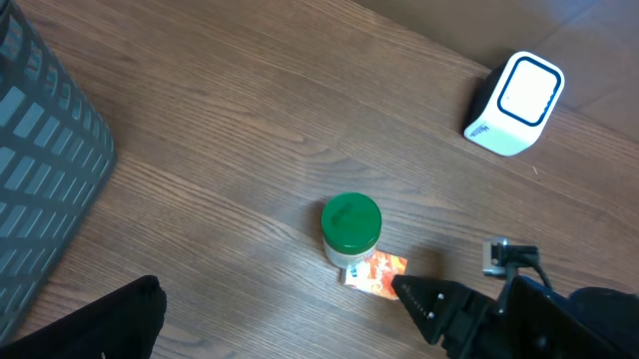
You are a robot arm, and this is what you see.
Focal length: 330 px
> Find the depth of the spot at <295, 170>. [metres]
~0.446 m
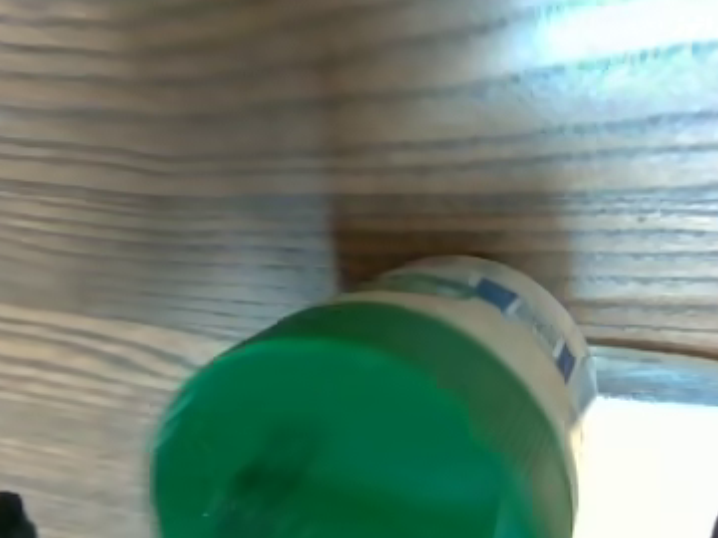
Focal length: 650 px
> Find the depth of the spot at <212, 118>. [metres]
~0.159 m
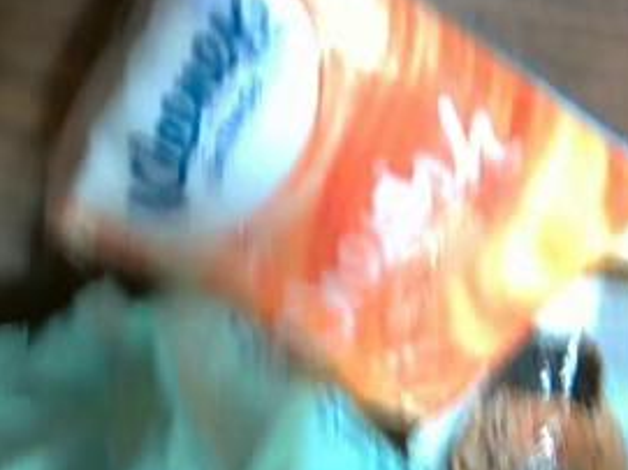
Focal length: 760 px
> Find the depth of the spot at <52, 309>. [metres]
~0.128 m
